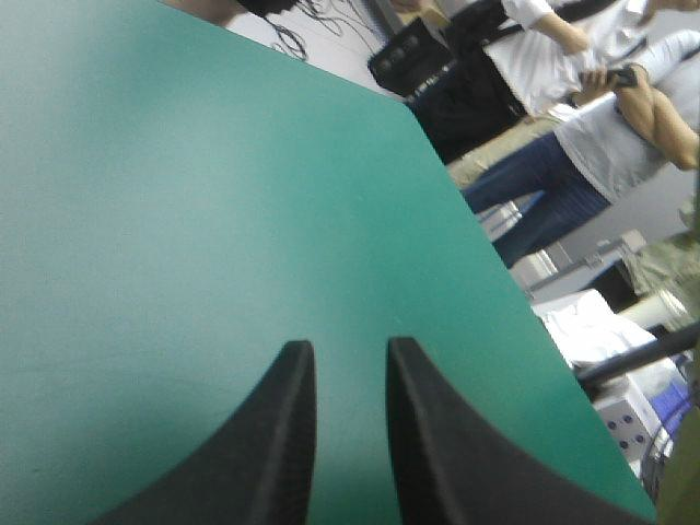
<question>Less than 400 cm from the camera: is that where pixel (517, 165) is?</question>
<answer>Yes</answer>
<question>Less than 52 cm from the camera: is that where pixel (207, 252) is?</question>
<answer>Yes</answer>
<question>Less than 100 cm from the camera: is that where pixel (290, 111) is?</question>
<answer>Yes</answer>
<question>Less than 20 cm from the camera: is that where pixel (478, 298) is?</question>
<answer>No</answer>
<question>Less than 14 cm from the camera: is that where pixel (185, 222) is?</question>
<answer>No</answer>
<question>Less than 70 cm from the camera: is that where pixel (286, 338) is?</question>
<answer>Yes</answer>
<question>How far away from the viewer does pixel (26, 331) sit? Round it.</question>
<answer>22 cm.</answer>
